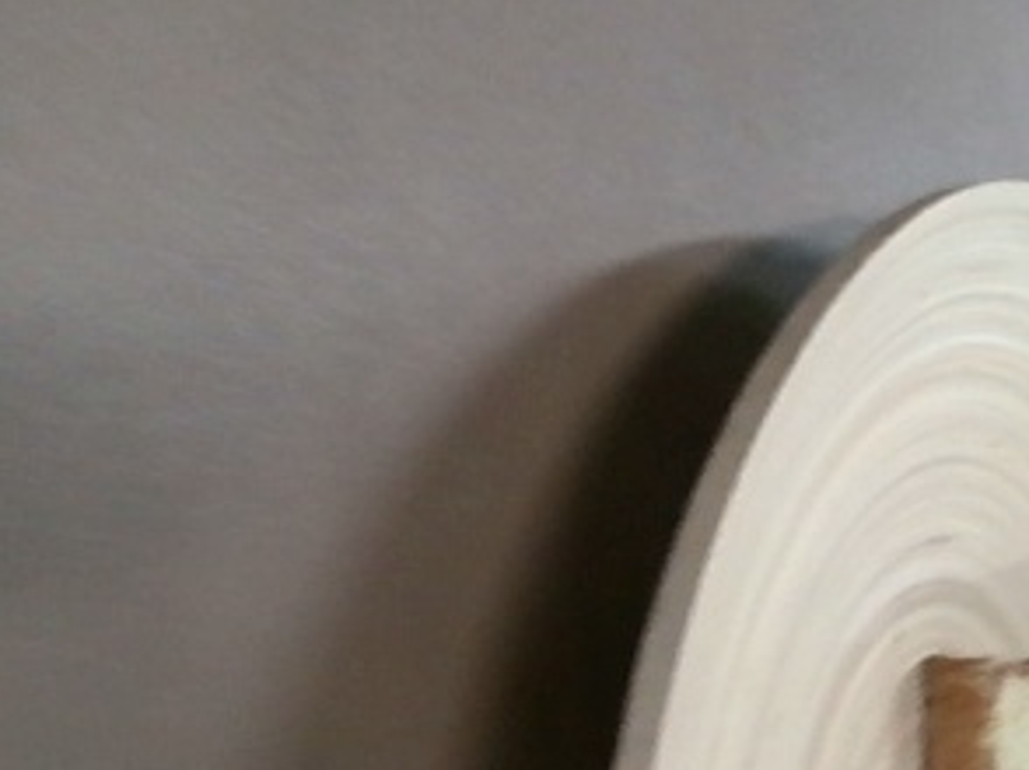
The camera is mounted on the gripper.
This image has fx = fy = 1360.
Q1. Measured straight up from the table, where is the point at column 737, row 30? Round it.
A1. Around 0 centimetres.

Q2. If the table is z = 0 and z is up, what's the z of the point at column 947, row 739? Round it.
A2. Around 2 centimetres.

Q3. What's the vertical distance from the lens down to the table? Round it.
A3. Around 16 centimetres.

